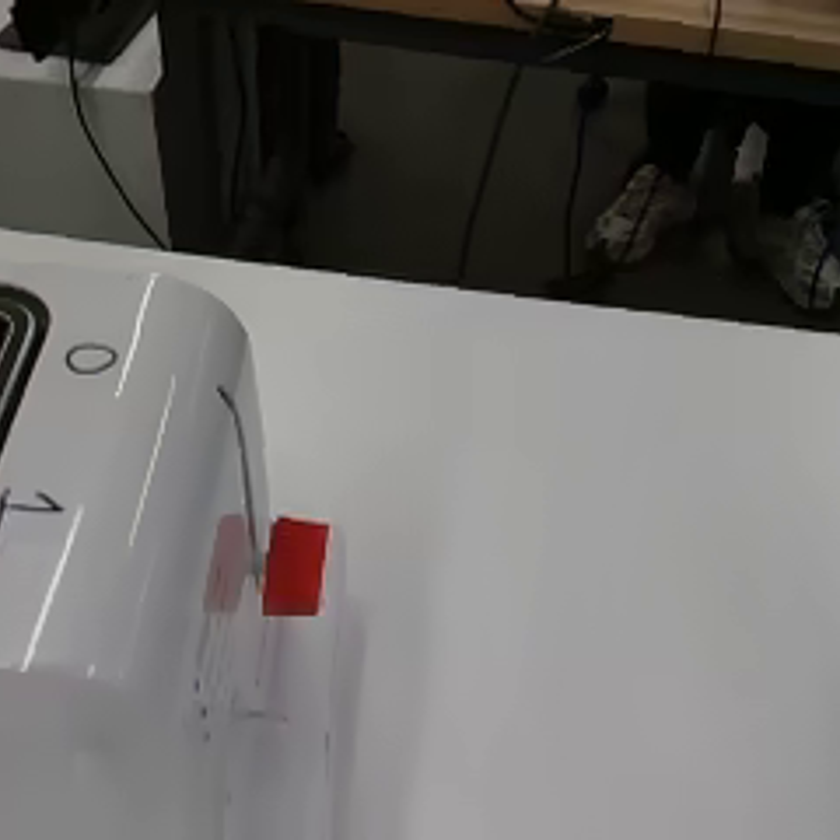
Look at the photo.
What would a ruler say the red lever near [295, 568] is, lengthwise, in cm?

2.7 cm

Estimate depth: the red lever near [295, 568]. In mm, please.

306 mm

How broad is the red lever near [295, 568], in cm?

1.7 cm

